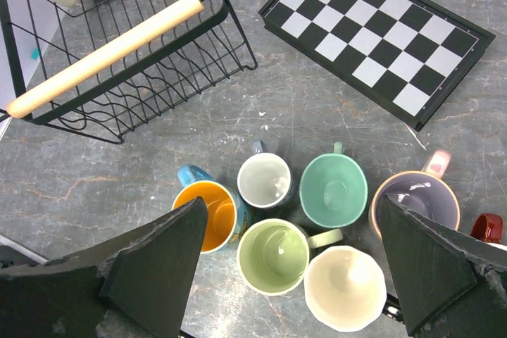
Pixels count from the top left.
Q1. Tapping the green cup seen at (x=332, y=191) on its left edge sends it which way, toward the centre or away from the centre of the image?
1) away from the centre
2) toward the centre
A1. 1

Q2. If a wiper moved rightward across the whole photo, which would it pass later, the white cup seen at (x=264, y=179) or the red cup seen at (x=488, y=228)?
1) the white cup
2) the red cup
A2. 2

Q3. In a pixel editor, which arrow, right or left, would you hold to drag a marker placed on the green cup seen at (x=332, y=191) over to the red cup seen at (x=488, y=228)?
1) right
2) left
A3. 1

